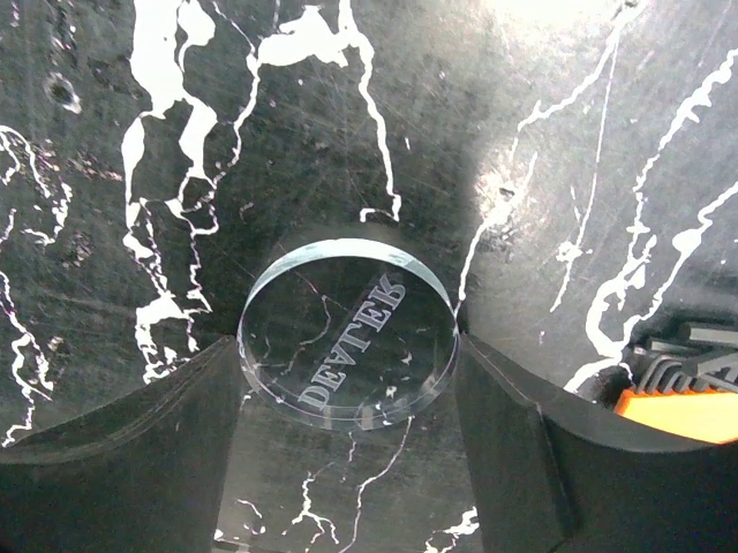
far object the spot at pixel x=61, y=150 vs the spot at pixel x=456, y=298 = The spot at pixel x=456, y=298.
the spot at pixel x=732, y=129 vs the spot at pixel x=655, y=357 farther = The spot at pixel x=655, y=357.
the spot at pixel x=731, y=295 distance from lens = 146 mm.
